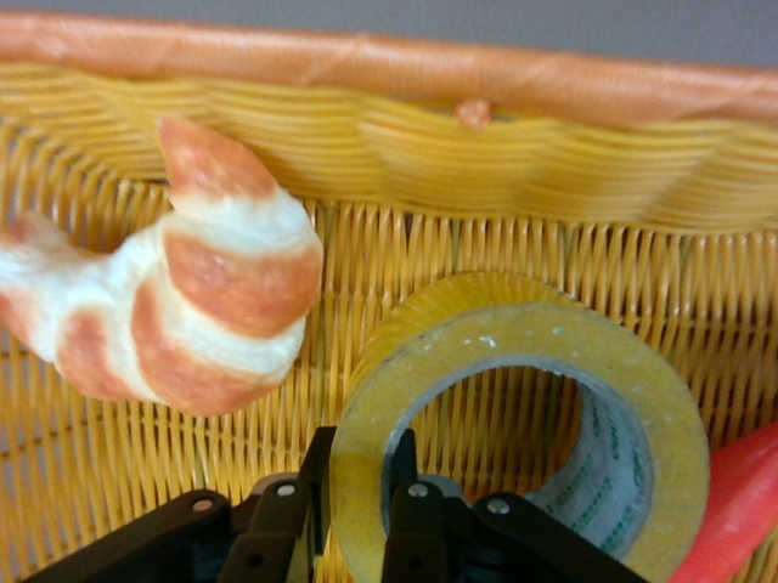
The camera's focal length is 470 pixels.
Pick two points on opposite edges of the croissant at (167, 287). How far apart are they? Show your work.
Real span ≈ 9.3 cm
Edge pixels: (49, 363), (301, 203)
Apparent span = sqrt((301 - 49)^2 + (363 - 203)^2) = 299 px
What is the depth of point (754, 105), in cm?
10.6
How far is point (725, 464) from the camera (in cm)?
16.7
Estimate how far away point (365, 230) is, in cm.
17.3
